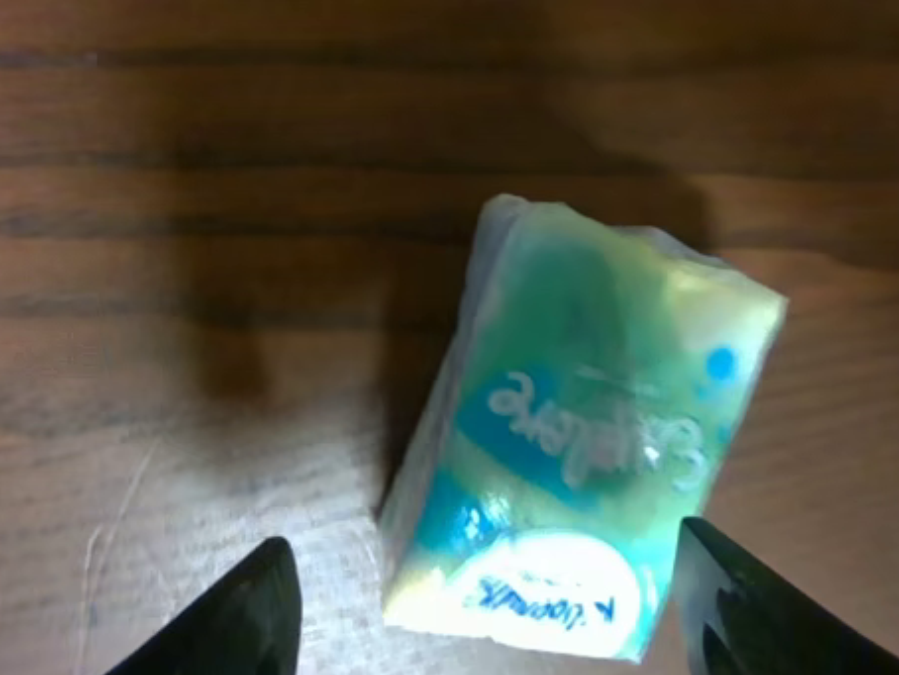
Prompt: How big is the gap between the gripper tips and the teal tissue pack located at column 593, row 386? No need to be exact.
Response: 4 cm

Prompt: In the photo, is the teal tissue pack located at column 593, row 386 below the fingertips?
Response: no

